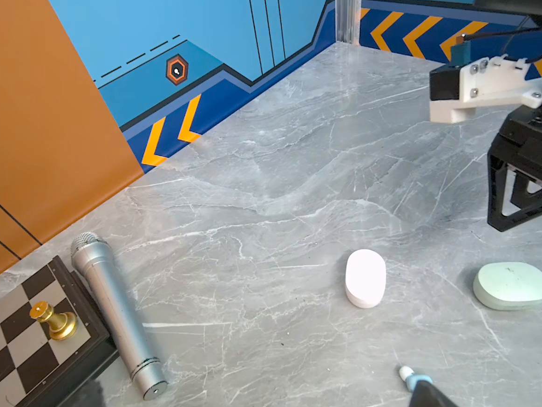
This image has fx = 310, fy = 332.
Quick check: is the hand left or right of the silver microphone in the frame?
Answer: right
which way should the gold pawn move sideways to be horizontally centered in the image? one word please.
Answer: right
In the image, does the silver microphone appear up or down from the gold pawn?
Answer: up
